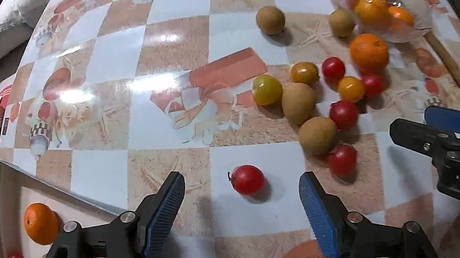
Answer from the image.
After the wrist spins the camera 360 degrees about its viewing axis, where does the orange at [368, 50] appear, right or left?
right

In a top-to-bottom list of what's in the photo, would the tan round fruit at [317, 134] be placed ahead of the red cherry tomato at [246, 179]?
yes

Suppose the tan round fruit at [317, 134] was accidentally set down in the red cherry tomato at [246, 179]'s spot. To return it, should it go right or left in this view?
right

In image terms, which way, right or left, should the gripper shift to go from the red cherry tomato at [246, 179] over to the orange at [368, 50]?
right

